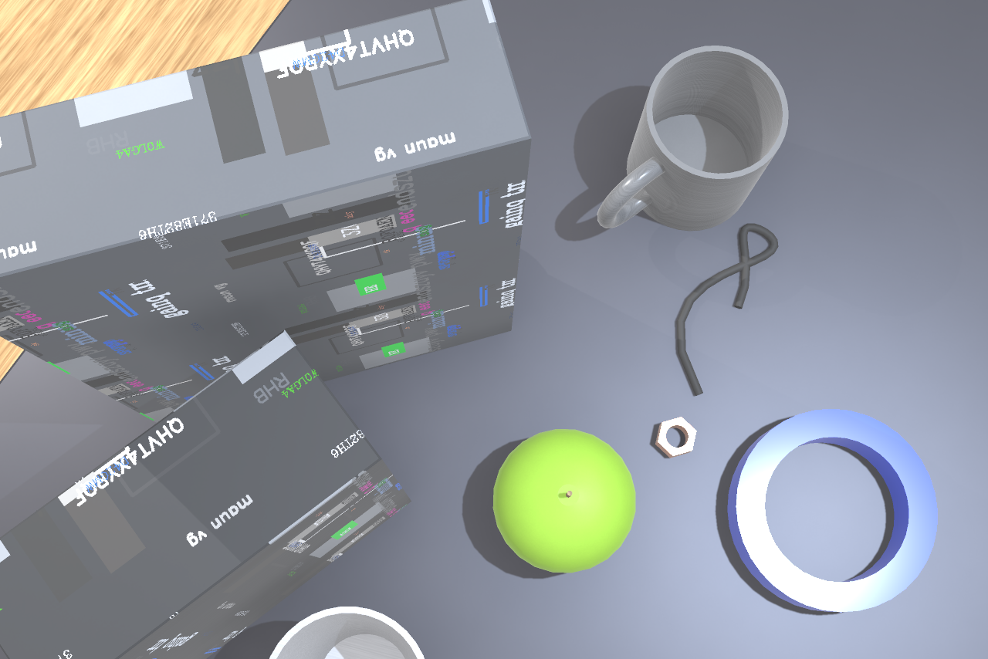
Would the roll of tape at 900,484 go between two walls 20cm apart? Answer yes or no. Yes.
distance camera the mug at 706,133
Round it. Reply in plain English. The camera is separated from the mug at 706,133 by 72cm.
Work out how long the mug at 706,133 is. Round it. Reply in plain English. The estimated length of the mug at 706,133 is 11cm.
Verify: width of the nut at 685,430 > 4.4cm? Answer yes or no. No.
